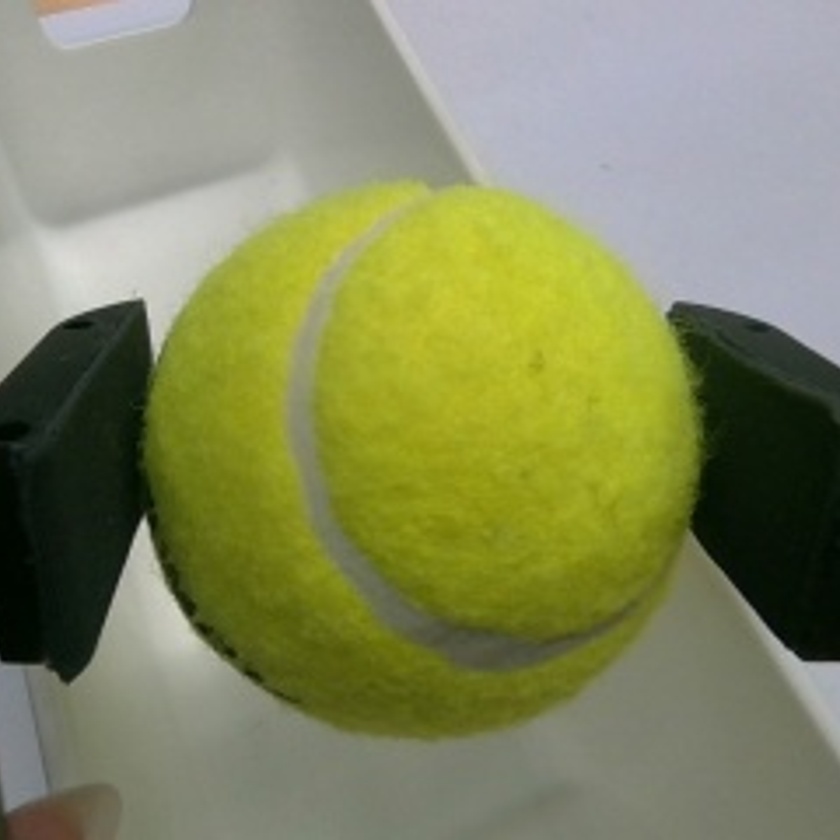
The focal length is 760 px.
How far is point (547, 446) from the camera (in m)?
0.062
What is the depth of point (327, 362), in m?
0.062
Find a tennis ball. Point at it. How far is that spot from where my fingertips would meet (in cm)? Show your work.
Where the fingertips would meet: pixel (390, 387), depth ≈ 10.8 cm
Tennis ball: pixel (421, 414), depth ≈ 6.0 cm
Forward = object depth - fingertip depth = 6.0 - 10.8 = -4.8 cm
Right of the fingertips ≈ 0.0 cm
Down from the fingertips ≈ 0.4 cm
Distance = √(forward² + right² + down²) = √((-4.8)² + 0.0² + 0.4²) = 4.8 cm
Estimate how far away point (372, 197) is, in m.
0.073
